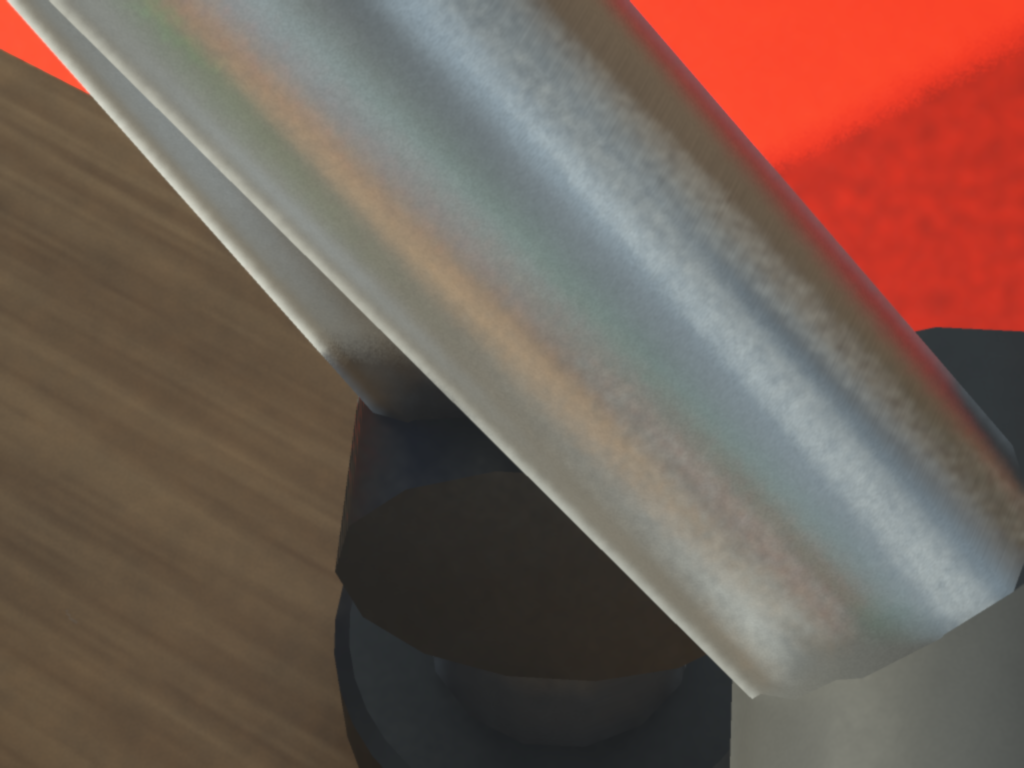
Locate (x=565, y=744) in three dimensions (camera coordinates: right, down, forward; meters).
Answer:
(0.013, 0.086, 0.572)

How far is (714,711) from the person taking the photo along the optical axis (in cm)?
57.7

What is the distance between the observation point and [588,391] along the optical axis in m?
0.373

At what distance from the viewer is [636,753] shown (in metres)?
0.571

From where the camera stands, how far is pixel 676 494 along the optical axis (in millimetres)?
385

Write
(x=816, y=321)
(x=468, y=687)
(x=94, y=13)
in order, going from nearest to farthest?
(x=94, y=13) < (x=816, y=321) < (x=468, y=687)

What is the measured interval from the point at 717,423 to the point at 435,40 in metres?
0.078

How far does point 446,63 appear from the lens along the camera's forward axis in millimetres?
346

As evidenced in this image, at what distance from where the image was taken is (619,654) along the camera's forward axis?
1.640ft

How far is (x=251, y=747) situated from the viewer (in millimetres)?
611

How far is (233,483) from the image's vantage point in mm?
654

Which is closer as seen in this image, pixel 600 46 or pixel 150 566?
pixel 600 46

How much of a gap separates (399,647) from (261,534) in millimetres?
75

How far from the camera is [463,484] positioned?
0.447 meters

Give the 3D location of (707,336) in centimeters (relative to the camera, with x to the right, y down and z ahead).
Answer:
(3.0, -0.7, 37.3)

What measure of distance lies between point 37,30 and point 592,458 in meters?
0.112

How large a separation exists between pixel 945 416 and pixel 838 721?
5.4 centimetres

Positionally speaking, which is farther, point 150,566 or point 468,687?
point 150,566

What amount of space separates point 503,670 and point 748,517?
13.5 centimetres

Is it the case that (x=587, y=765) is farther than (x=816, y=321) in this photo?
Yes

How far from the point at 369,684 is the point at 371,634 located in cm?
1.4

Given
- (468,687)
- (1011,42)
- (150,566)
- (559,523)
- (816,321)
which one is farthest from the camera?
(1011,42)

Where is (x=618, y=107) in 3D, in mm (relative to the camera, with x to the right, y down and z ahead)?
(16, -42, 361)
